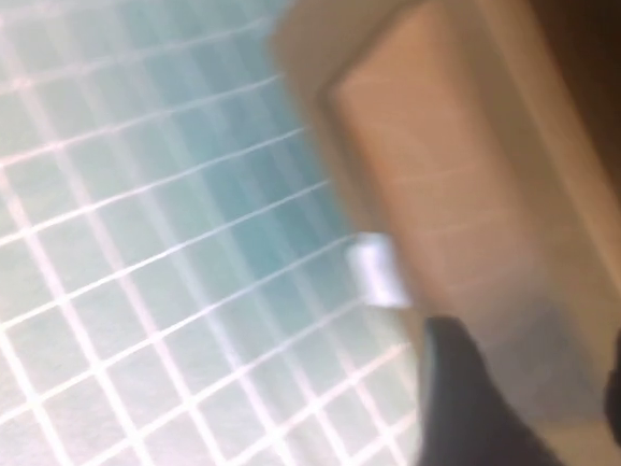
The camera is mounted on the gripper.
### Okay, the point at (x=461, y=364) versus the point at (x=367, y=367): which one's closer to the camera?
point at (x=461, y=364)

### Okay, the point at (x=94, y=253) versus the point at (x=308, y=288): which one's closer to the camera?
point at (x=94, y=253)

### Okay, the point at (x=199, y=454) versus the point at (x=407, y=453): which one's closer to the camera?
point at (x=199, y=454)

### How far is the point at (x=46, y=121) from where the picture was taken (cm)?
44.5

### Distance of the point at (x=199, y=454) relative to the point at (x=367, y=367) (cm)?
14.5

### Please compute the straight-line distance between the point at (x=46, y=121) and the point at (x=461, y=364). Answer in cm.
41.7

### Between the point at (x=407, y=453) and the point at (x=94, y=253), how far is it (cm)?
26.7

